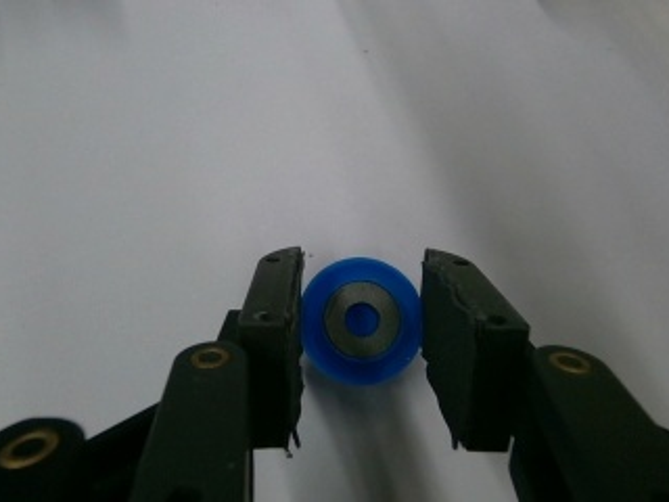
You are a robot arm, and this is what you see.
- Give the pixel coordinates of the small blue wheel.
= (360, 335)
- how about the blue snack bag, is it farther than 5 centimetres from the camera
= not in the image
- What's the z-distance of the white tabletop at (84, 134) from the camera? In cm, please.
= 14
